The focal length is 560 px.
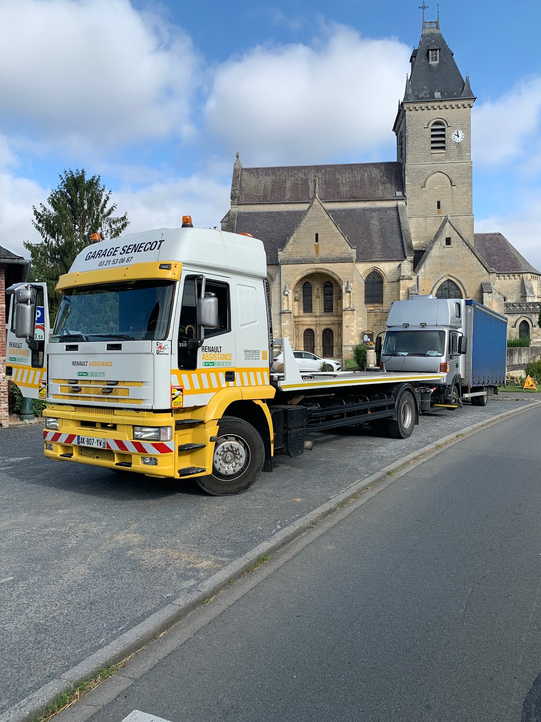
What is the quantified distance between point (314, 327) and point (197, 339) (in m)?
43.2

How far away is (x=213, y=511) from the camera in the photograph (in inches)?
236

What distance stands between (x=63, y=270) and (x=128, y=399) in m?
29.4

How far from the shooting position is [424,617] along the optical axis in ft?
11.9

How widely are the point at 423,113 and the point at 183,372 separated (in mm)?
55374

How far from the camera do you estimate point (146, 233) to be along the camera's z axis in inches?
246

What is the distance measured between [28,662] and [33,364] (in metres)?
4.73

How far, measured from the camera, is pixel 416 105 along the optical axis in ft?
174

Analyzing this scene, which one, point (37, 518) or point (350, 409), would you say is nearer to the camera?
point (37, 518)

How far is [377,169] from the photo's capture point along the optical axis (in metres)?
57.5

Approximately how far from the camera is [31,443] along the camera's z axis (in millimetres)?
10492

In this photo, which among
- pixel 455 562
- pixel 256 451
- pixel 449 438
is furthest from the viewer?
pixel 449 438

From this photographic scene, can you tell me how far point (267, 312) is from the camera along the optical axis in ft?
23.6

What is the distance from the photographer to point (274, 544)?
193 inches

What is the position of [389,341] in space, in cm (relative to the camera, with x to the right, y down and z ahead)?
(320, -51, 1489)

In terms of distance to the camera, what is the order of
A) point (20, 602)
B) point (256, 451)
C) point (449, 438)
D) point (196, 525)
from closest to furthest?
point (20, 602) → point (196, 525) → point (256, 451) → point (449, 438)

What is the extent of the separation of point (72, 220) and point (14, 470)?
28578 mm

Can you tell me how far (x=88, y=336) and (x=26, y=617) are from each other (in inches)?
126

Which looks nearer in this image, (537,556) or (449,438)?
(537,556)

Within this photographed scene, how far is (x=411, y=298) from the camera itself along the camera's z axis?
50.9 feet

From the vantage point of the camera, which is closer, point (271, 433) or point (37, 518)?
point (37, 518)

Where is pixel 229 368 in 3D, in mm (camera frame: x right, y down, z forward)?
(-477, 87, 6492)

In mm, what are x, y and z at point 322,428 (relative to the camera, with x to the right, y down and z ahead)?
(801, 1046, 8625)
